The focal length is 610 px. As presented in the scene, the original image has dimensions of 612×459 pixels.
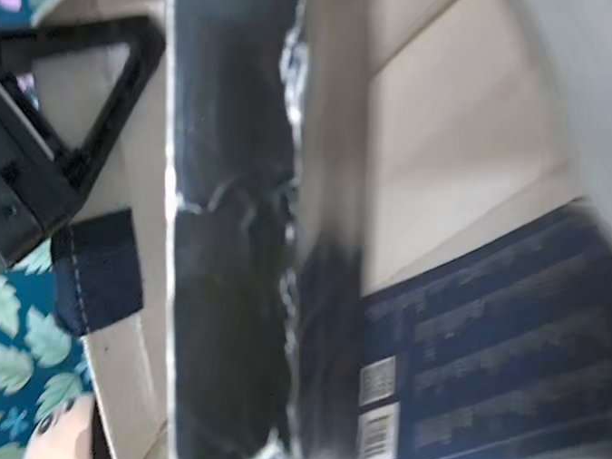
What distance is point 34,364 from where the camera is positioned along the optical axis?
69.6 centimetres

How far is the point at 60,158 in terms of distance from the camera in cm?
18.1

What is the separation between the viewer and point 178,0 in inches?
2.15

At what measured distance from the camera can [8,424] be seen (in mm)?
677

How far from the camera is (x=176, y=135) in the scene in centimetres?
5.5

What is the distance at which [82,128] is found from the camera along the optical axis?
20.3cm

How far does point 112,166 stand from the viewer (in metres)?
0.216
